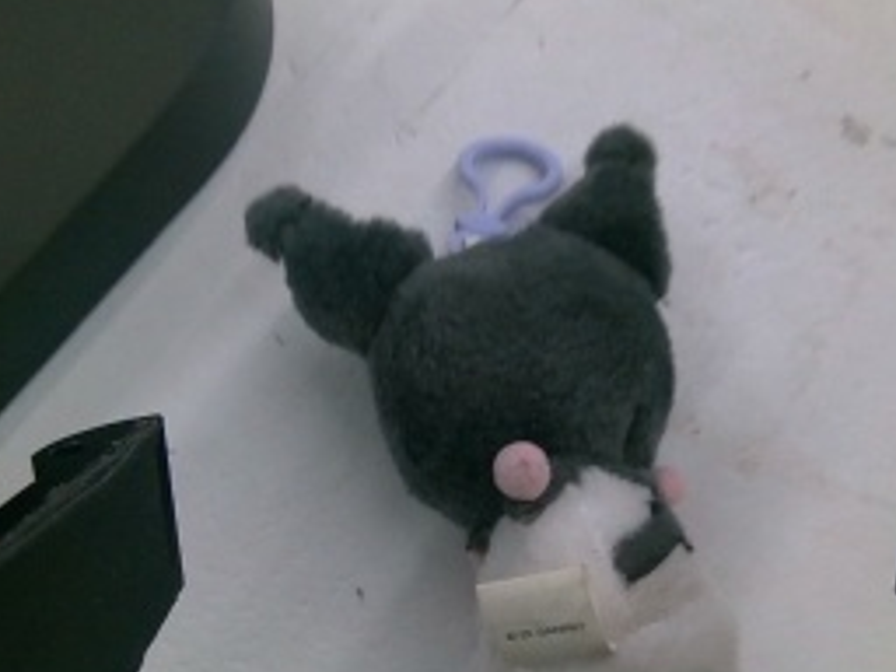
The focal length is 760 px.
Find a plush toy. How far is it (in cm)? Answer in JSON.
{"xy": [505, 330], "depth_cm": 13.7}
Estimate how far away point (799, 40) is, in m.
0.217
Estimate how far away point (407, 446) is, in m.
0.143
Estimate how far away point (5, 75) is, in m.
0.218
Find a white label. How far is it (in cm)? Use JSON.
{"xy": [537, 607], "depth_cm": 11.7}
